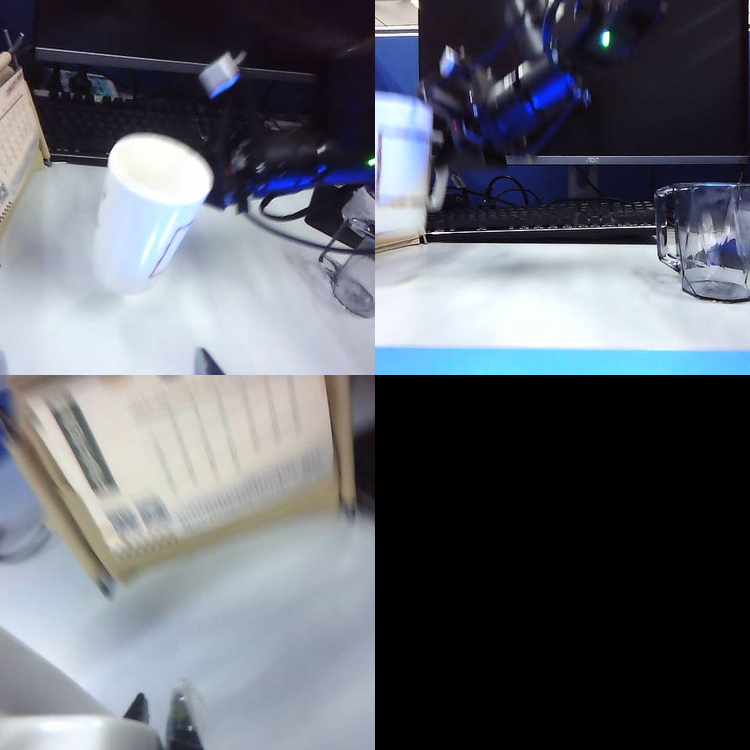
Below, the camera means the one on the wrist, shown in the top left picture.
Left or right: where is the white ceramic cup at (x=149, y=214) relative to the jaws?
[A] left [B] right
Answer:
B
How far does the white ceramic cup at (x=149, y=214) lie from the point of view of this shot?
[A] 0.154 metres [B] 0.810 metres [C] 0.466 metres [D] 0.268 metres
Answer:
D
